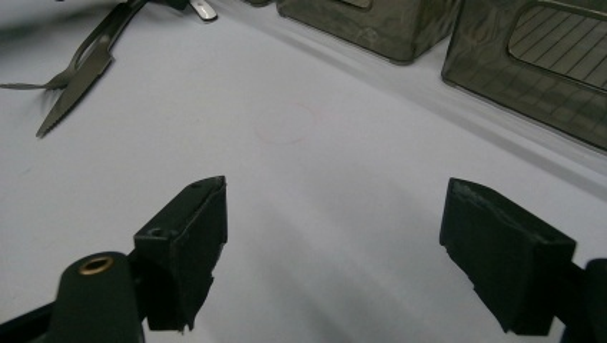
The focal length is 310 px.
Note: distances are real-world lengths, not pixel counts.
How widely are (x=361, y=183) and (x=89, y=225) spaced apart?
14.8 centimetres

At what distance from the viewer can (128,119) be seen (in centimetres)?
21.9

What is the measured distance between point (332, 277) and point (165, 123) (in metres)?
0.153

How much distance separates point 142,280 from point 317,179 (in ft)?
0.377

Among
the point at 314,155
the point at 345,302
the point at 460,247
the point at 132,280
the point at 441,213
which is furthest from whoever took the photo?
the point at 314,155

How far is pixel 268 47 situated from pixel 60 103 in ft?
0.542

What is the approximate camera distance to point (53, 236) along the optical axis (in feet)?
0.537

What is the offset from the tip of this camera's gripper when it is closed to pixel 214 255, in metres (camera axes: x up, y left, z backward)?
(-0.014, 0.033, 0.029)

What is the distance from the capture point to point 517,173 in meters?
0.158

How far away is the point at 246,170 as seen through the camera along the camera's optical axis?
17.8 cm

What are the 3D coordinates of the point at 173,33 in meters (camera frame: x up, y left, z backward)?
(0.131, 0.121, -0.292)

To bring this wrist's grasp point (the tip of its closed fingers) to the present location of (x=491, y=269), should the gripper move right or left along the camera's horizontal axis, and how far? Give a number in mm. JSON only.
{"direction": "right", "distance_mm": 37}

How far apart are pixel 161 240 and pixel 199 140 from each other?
144 mm

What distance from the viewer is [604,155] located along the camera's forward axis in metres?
0.159

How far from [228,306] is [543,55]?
25.1cm

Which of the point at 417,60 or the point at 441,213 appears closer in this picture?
the point at 441,213

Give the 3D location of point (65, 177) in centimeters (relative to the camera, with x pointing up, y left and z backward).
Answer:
(-0.4, 14.6, -18.9)

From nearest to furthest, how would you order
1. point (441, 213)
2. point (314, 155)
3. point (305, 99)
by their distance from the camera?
point (441, 213) < point (314, 155) < point (305, 99)

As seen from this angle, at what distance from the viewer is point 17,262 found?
0.156 metres

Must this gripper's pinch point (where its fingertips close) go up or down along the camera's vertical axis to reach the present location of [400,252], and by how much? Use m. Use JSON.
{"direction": "down", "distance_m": 0.028}

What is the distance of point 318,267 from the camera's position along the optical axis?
5.46 inches

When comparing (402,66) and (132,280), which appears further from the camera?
(402,66)

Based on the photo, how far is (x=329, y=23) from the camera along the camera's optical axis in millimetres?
252

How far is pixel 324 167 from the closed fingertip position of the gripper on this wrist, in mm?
62

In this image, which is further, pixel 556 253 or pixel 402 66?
pixel 402 66

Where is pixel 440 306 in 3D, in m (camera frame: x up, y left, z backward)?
(-0.054, -0.055, -0.123)

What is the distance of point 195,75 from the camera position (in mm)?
245
